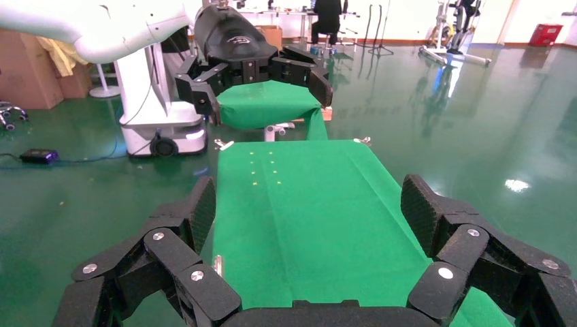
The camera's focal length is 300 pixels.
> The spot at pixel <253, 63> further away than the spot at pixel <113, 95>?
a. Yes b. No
b
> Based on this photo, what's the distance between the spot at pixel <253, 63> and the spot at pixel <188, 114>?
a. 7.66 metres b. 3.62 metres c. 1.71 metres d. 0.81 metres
c
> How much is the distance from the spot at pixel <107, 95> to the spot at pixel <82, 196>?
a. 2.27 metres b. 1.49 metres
b
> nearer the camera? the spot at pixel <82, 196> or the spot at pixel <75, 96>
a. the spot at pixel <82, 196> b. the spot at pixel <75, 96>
a
